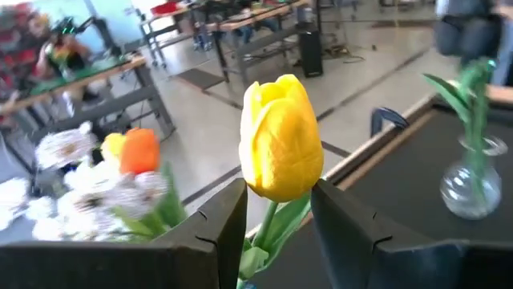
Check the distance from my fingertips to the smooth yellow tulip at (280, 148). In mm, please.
25 millimeters
